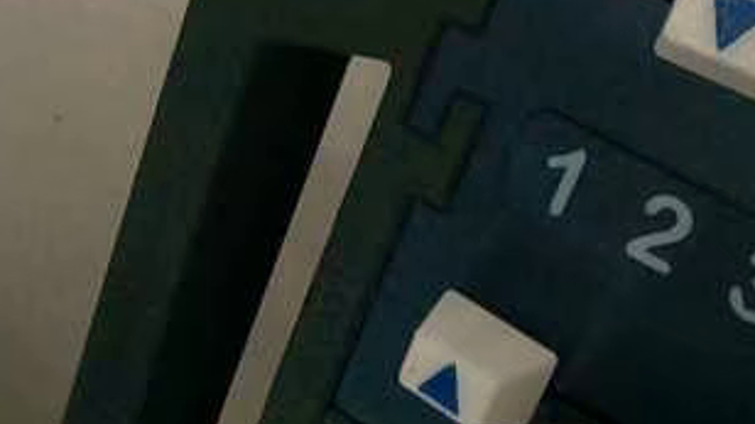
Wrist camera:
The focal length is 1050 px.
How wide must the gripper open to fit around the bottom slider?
Width-wise, the bottom slider comes in at 1.9cm.
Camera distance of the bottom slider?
The camera is separated from the bottom slider by 14.0cm.
